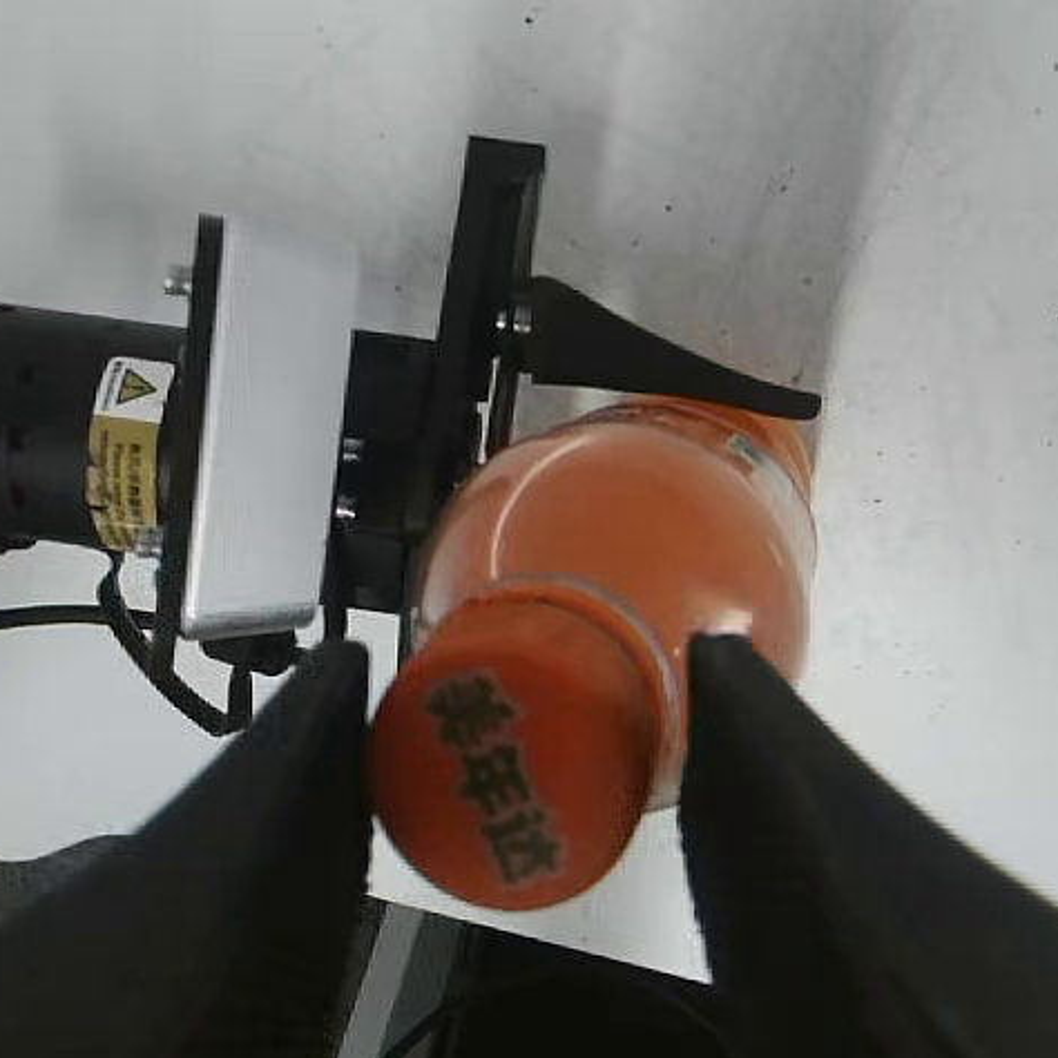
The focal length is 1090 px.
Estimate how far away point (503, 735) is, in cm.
10.9
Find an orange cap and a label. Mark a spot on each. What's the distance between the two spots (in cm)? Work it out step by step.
Orange cap: at (516, 731), depth ≈ 10.8 cm
Label: at (123, 445), depth ≈ 24.9 cm
Gap across the image ≈ 9.9 cm
Depth gap = 24.9 − 10.8 = 14.1 cm
Straight-line distance = √(gap across the image² + depth gap²) = √(9.9² + 14.1²) = 17.2 cm
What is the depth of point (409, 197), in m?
0.34
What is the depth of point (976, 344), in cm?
31.4
